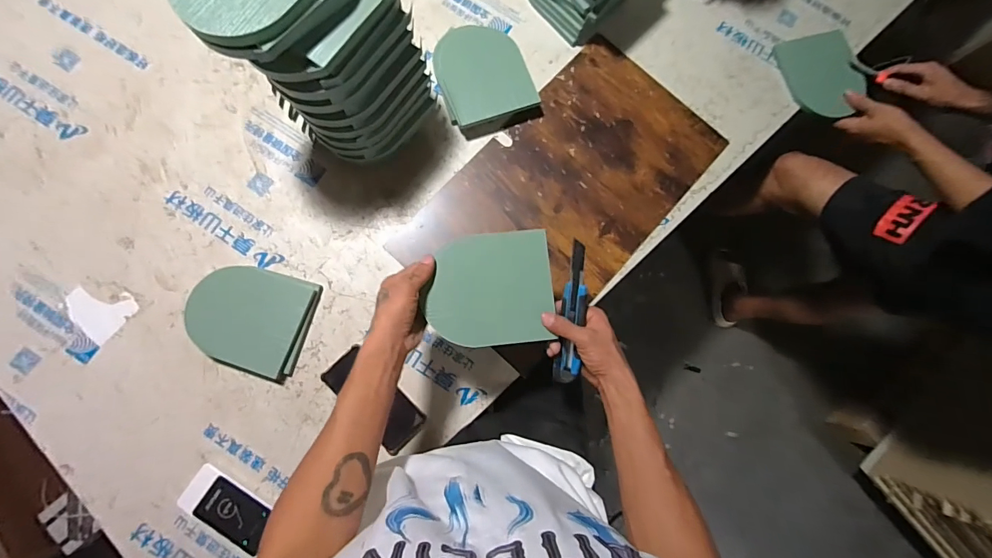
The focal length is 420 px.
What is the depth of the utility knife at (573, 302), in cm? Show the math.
Edge pixels: (580, 241), (565, 382)
Real size across the view: about 18.6 cm
Size in the image = sqrt((580 - 565)^2 + (382 - 241)^2) = 142 px
Depth = focal length * real size / size in the image = 420 * 18.6 / 142 = 55.0 cm
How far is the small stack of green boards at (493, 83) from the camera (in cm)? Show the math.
Edge pixels: (458, 26), (495, 132)
Real size across the view: about 19.9 cm
Size in the image = sqrt((495 - 458)^2 + (132 - 26)^2) = 112 px
Depth = focal length * real size / size in the image = 420 * 19.9 / 112 = 74.6 cm
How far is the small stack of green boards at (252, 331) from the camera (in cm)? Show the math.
Edge pixels: (188, 295), (305, 336)
Real size across the view: about 19.7 cm
Size in the image = sqrt((305 - 188)^2 + (336 - 295)^2) = 124 px
Depth = focal length * real size / size in the image = 420 * 19.7 / 124 = 66.7 cm
